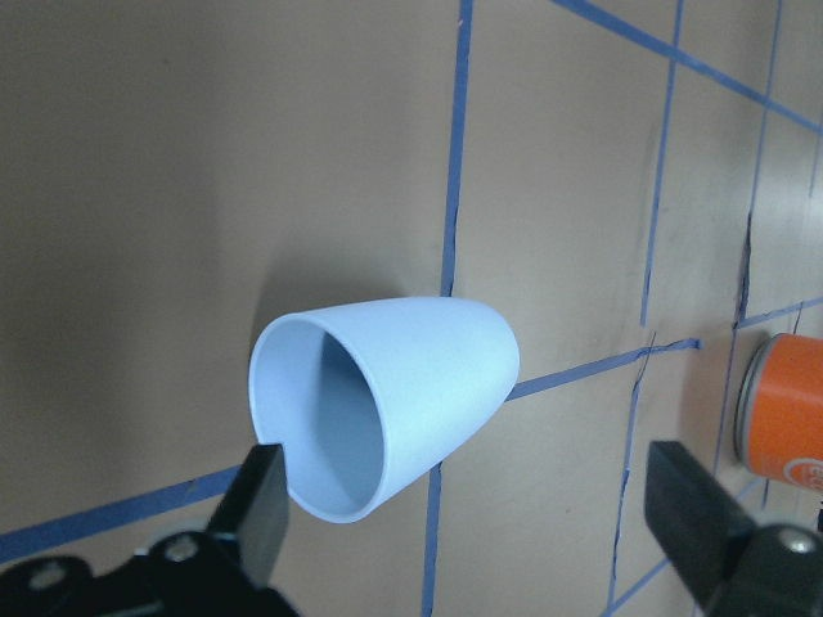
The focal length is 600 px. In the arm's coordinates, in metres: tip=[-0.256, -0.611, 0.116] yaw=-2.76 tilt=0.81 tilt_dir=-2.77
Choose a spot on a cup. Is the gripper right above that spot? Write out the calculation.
Cup: pixel (338, 408)
Spot straight below the gripper: (250, 365)
Offset right in the picture ≈ 0.036 m
Offset up in the picture ≈ -0.026 m
Picture right, in the arm's axes = (cos(yaw), sin(yaw)) = (cos(-2.76), sin(-2.76)) = (-0.928, -0.372)
Picture up, in the arm's axes = (-sin(yaw), cos(yaw)) = (0.372, -0.928)
Move = offset right × picture right + offset up × picture up = 0.036 × (-0.928, -0.372) + (-0.026) × (0.372, -0.928) = (-0.043, 0.011) m
New position = tip + move = (-0.256, -0.611) + (-0.043, 0.011) = (-0.299, -0.600) m
Distance to move = √((-0.043)² + 0.011²) = 0.044 m
Lined up (within 0.02 m)? 0.044 ≥ 0.02, so no
